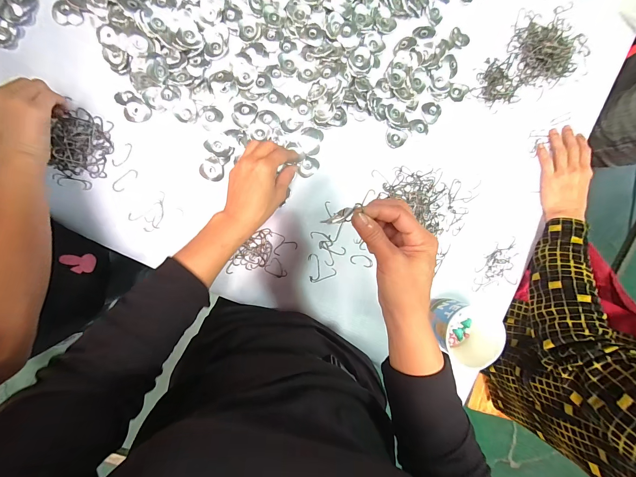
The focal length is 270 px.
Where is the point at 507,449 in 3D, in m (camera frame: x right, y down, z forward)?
(1.038, 1.155, 1.497)

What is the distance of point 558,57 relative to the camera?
46.2cm

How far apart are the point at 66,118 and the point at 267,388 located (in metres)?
0.465

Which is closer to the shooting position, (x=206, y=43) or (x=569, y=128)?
(x=206, y=43)

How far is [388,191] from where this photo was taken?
460 mm

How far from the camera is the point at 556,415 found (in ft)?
1.516

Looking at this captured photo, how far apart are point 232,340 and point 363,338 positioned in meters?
0.204

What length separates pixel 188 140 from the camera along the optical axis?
414 mm

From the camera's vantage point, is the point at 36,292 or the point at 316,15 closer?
the point at 36,292

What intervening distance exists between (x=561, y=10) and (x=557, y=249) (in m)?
0.432

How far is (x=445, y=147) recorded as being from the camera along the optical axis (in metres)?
0.471

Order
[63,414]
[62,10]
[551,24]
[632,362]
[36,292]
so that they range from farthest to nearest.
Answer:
[551,24] > [62,10] > [632,362] > [36,292] > [63,414]

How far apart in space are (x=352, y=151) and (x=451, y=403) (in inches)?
14.30

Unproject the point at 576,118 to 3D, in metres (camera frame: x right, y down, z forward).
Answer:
(0.470, -0.218, 0.496)

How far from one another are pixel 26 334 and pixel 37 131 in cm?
23.8

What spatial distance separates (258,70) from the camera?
16.67 inches

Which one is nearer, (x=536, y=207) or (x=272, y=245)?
(x=272, y=245)

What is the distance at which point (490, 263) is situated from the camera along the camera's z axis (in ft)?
1.604

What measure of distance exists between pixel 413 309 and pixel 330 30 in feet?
1.445

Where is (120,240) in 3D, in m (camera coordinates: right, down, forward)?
(-0.290, 0.003, 0.401)

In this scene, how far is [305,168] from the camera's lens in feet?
1.425

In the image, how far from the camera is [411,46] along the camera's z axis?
44.4 centimetres

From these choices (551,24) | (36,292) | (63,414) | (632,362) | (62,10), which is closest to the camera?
(63,414)
